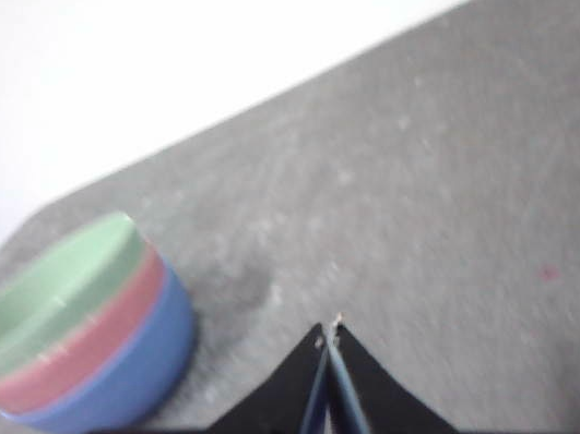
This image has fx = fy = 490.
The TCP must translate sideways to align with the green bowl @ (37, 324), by 16.5 cm left.
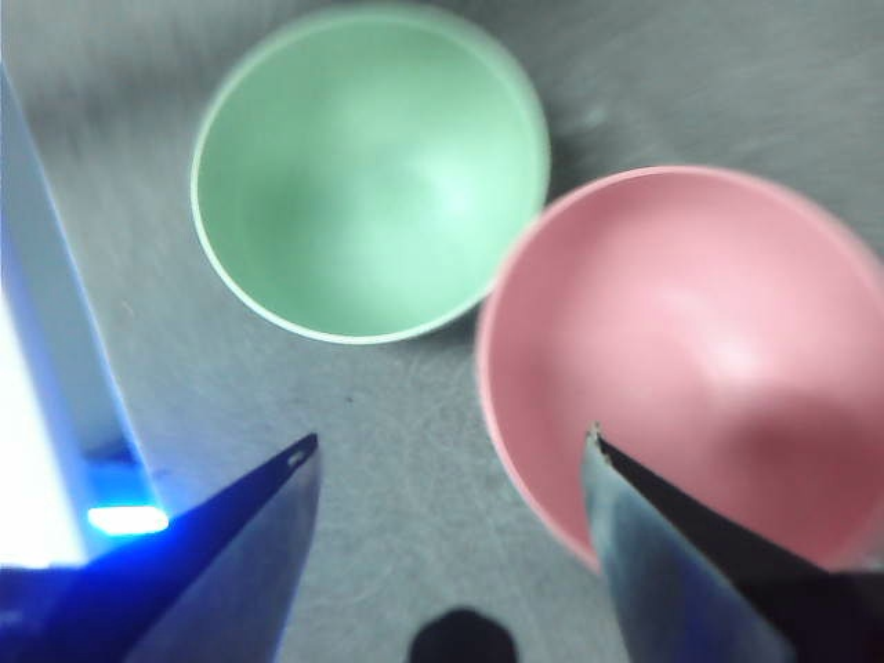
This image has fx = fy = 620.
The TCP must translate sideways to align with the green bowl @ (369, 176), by 4.4 cm left.
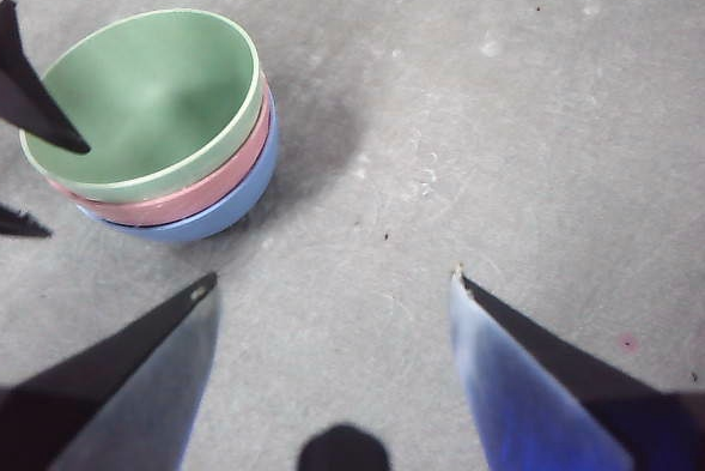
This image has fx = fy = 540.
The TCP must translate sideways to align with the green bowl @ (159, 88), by 13.0 cm left.
